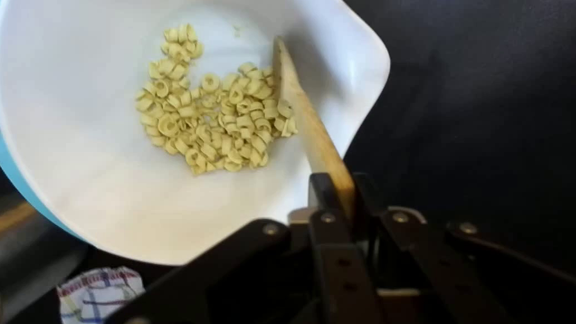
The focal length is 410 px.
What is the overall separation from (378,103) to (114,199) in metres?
0.28

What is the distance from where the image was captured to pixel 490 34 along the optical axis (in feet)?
1.35

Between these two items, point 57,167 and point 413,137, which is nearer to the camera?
point 57,167

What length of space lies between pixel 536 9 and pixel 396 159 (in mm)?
191

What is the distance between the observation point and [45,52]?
0.33 metres

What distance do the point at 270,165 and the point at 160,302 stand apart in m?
0.35

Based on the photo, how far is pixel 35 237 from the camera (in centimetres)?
44.8

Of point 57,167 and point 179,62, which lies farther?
point 179,62

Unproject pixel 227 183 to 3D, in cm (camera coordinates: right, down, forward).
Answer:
(-6.6, 2.3, 44.3)

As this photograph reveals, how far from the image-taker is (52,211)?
0.33 meters

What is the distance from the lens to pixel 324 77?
0.34 meters

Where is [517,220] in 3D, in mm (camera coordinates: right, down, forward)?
(246, 64, 452)

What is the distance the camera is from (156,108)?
1.446 ft

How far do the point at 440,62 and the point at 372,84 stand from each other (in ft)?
0.55

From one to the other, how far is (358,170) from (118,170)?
0.835ft

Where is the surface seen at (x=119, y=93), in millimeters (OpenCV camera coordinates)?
(-173, -71, 416)

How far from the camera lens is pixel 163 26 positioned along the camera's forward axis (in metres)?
0.42

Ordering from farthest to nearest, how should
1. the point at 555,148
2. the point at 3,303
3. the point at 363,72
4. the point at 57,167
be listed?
1. the point at 555,148
2. the point at 3,303
3. the point at 57,167
4. the point at 363,72

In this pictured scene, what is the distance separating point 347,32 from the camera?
28.8 centimetres

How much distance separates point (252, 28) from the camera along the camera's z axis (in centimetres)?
42.9

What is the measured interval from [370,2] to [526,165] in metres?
0.23

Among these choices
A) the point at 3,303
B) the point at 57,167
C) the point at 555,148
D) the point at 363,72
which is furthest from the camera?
the point at 555,148

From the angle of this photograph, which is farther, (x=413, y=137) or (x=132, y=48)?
(x=413, y=137)
